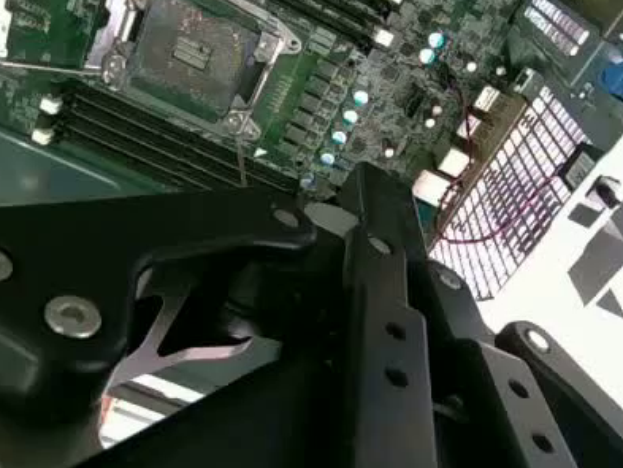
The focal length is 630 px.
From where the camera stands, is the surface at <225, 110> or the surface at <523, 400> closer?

The surface at <523, 400>

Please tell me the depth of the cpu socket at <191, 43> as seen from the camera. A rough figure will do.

34cm

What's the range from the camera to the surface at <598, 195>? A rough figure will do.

21cm

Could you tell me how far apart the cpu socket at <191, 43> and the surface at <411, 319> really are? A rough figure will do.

28cm

